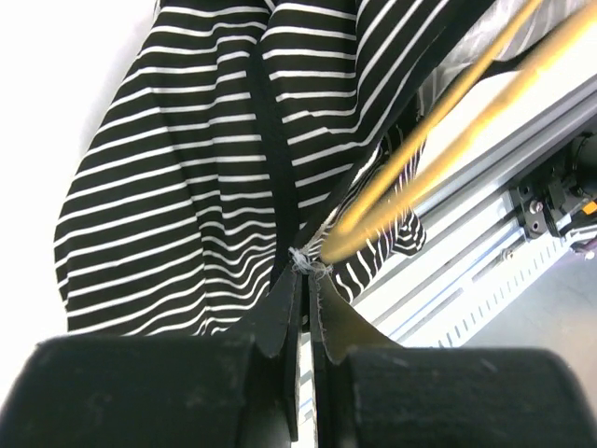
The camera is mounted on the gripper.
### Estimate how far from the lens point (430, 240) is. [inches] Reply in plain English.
The distance from the camera to point (430, 240) is 12.6 inches.

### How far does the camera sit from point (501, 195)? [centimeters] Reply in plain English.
From the lens, point (501, 195) is about 35.0 centimeters away.

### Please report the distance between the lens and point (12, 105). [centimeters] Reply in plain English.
The distance between the lens and point (12, 105) is 18.7 centimeters.

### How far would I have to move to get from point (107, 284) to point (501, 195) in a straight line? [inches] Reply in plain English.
The vector from point (107, 284) to point (501, 195) has a length of 13.4 inches.

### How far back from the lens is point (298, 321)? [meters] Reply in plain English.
From where the picture was taken, point (298, 321) is about 0.087 meters away.

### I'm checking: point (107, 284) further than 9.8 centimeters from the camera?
yes

